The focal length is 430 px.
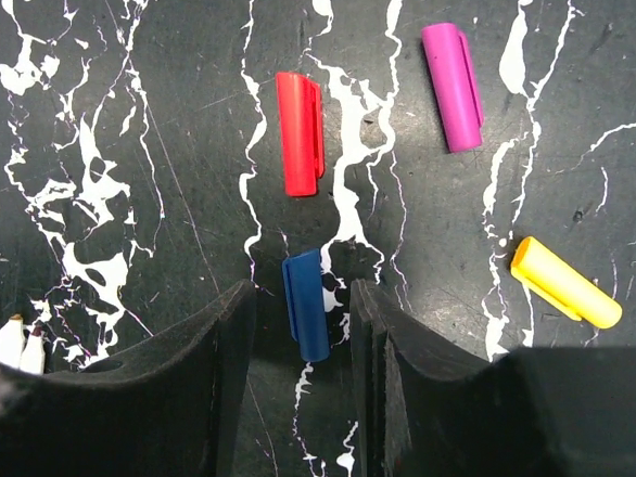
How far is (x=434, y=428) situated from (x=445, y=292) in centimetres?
11.0

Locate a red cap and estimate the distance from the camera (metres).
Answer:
(301, 132), 0.146 metres

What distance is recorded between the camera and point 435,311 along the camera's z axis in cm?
16.1

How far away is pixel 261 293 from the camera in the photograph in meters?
0.167

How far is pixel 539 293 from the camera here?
0.152 metres

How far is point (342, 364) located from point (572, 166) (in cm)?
11.2

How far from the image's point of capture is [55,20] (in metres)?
0.158

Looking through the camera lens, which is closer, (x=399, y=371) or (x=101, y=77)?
(x=399, y=371)

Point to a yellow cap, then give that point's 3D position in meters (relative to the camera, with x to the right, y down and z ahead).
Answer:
[564, 282], at (0.085, 0.015, 0.145)

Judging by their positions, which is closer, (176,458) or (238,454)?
(176,458)

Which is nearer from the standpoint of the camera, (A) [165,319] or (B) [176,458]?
(B) [176,458]

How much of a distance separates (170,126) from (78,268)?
6.9 centimetres

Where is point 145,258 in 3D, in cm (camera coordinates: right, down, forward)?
(-6.8, 0.8, 16.9)

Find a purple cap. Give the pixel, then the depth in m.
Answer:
[453, 86], 0.139 m

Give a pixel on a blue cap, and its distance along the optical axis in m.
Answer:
(305, 304), 0.156 m

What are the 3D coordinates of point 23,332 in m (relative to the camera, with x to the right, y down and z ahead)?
(-0.122, 0.039, 0.176)

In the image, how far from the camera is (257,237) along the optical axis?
0.163 meters

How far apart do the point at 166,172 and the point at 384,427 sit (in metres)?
0.123

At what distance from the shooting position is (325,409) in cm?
17.1

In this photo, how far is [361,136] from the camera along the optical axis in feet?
0.504

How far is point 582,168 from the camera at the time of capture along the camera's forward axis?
0.486ft
